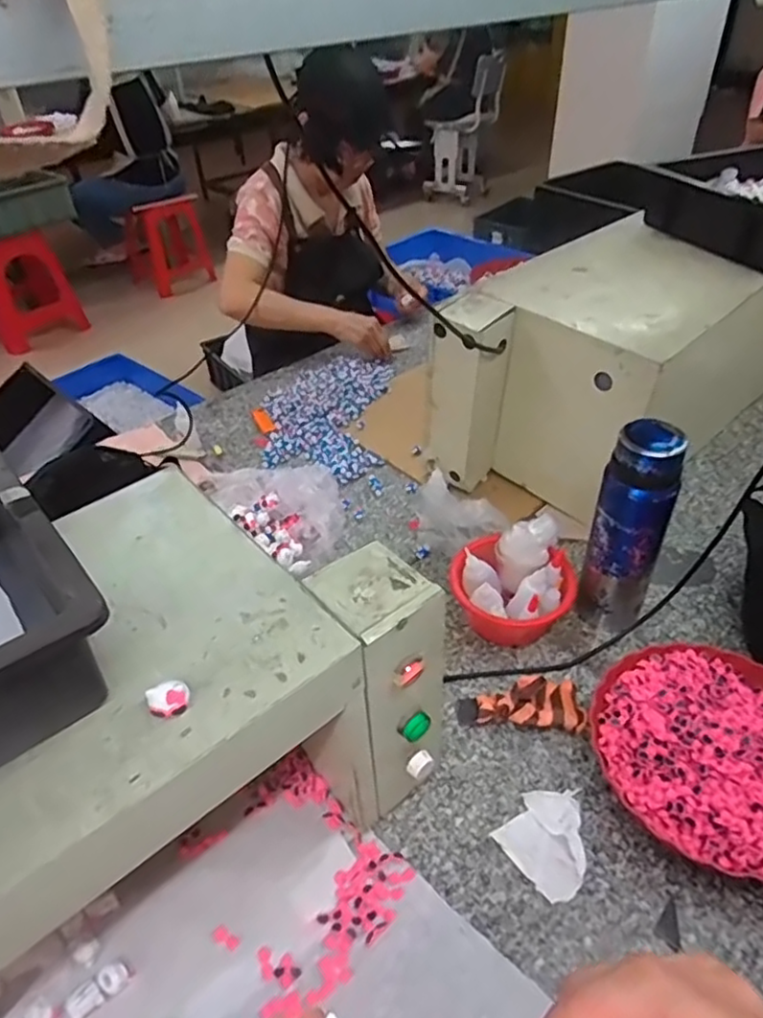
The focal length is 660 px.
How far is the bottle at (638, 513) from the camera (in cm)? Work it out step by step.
Edge pixels: (661, 421), (592, 627)
Actual size ≈ 25.3 cm
Size in pixels = sqrt((661 - 592)^2 + (627 - 421)^2) = 217 px
Distance from the camera = focal length * actual size / size in pixels = 660 * 25.3 / 217 = 76.9 cm
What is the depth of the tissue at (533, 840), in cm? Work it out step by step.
Edge pixels: (551, 791), (552, 904)
Actual size ≈ 11.0 cm
Size in pixels = sqrt((552 - 551)^2 + (904 - 791)^2) = 113 px
Distance from the camera = focal length * actual size / size in pixels = 660 * 11.0 / 113 = 64.2 cm
